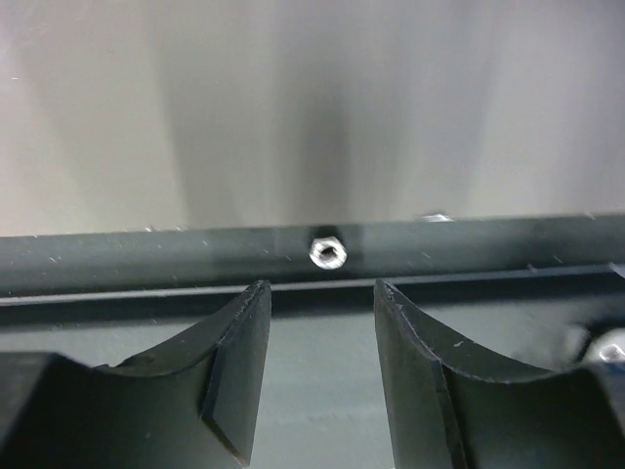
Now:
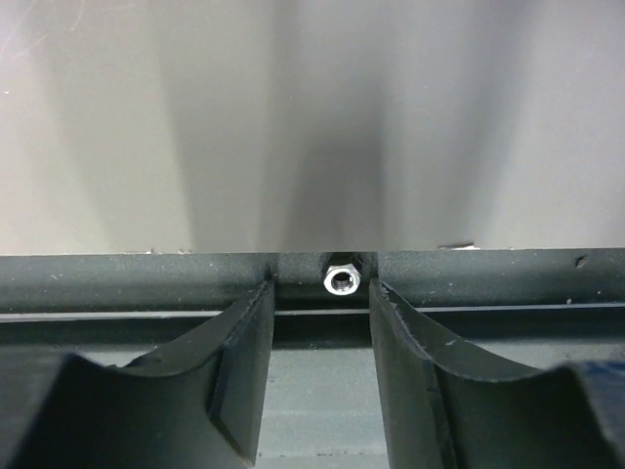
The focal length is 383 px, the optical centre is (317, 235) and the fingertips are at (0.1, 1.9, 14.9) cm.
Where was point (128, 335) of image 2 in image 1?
[127, 313]
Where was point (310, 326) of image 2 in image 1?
[298, 297]
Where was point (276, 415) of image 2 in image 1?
[269, 384]
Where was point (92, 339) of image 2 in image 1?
[93, 317]
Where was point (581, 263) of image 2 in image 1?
[541, 233]
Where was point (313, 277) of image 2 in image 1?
[300, 252]
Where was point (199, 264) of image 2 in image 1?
[194, 242]
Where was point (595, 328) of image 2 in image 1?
[553, 290]
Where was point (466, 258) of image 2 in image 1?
[439, 229]
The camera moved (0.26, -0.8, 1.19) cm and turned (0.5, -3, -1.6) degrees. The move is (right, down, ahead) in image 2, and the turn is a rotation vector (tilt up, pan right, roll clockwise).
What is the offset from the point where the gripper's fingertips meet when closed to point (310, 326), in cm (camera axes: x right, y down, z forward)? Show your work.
In image 1: (298, 297)
Lens distortion: small
Corrected for the turn = (298, 297) rotated by (-0.5, 3, 1.6) degrees = (316, 300)
Parallax in y = 300 − 326 = -26 px
Pixels from centre = 300 − 235 = 65 px
Depth = (focal length × move down − pixels from centre × move ahead) ÷ parallax = (383 × (-0.8) − 65 × 1.19) ÷ (-26) = (-306.4 − 77.35) ÷ (-26) = -383.75 ÷ (-26) = 14.8 cm
Right of the camera = (x − centre x) × depth ÷ focal length = (310 − 317) × 14.8 ÷ 383 = -0.3 cm
Down from the camera = (y − centre y) × depth ÷ focal length = (326 − 235) × 14.8 ÷ 383 = 3.5 cm
From the fingertips = (right, down, depth) − fingertips = (-0.3, 3.5, 14.8) − (0.1, 1.9, 14.9) = (-0.4, 1.6, -0.1) cm
Would the fingertips close on that exact spot? yes
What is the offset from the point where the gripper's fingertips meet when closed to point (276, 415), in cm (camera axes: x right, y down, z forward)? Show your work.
In image 1: (269, 384)
Lens distortion: small
Corrected for the turn = (269, 384) rotated by (-0.5, 3, 1.6) degrees = (285, 386)
Parallax in y = 386 − 415 = -29 px
Pixels from centre = 386 − 235 = 151 px
Depth = (focal length × move down − pixels from centre × move ahead) ÷ parallax = (383 × (-0.8) − 151 × 1.19) ÷ (-29) = (-306.4 − 179.69) ÷ (-29) = -486.09 ÷ (-29) = 16.8 cm
Right of the camera = (x − centre x) × depth ÷ focal length = (276 − 317) × 16.8 ÷ 383 = -1.8 cm
Down from the camera = (y − centre y) × depth ÷ focal length = (415 − 235) × 16.8 ÷ 383 = 7.9 cm
From the fingertips = (right, down, depth) − fingertips = (-1.8, 7.9, 16.8) − (0.1, 1.9, 14.9) = (-1.9, 6.0, 1.9) cm
Would the fingertips close on that exact spot? no
